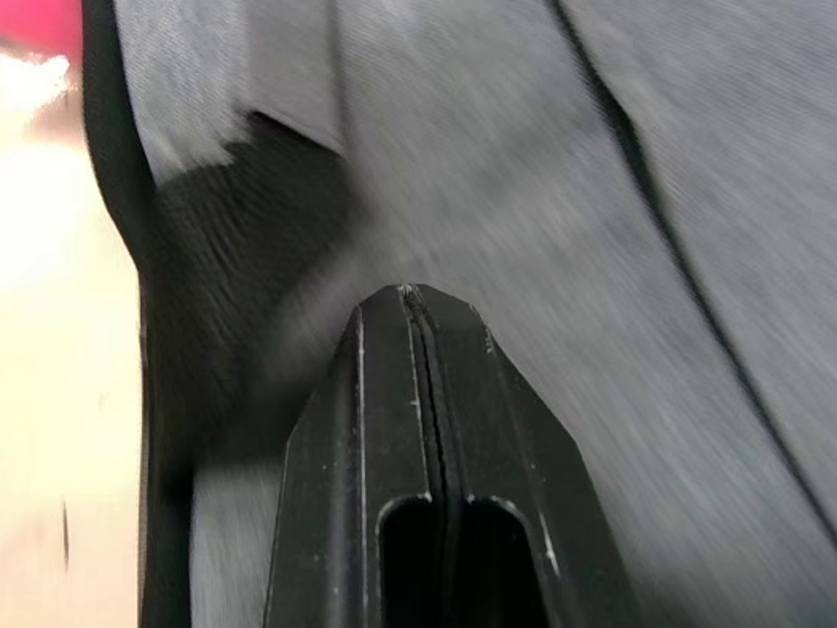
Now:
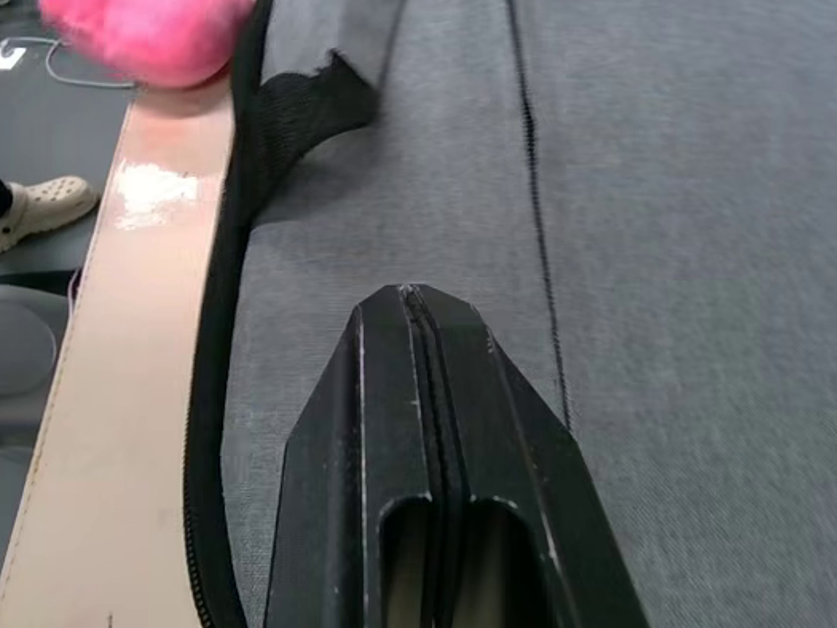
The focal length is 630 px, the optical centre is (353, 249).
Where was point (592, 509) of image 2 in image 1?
on the gripper
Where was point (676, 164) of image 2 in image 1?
out of view
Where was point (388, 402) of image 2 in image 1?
on the gripper
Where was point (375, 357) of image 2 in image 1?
on the gripper
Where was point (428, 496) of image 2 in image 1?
on the gripper
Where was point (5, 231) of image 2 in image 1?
out of view
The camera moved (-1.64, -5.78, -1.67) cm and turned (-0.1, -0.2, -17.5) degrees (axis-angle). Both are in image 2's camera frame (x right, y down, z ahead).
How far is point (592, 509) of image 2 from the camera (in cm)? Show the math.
Match in image 1: it moves with the camera, so can't triangulate
Depth ≈ 6.0 cm
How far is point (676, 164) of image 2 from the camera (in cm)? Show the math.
Match in image 1: out of view, so can't triangulate
Depth ≈ 16.0 cm
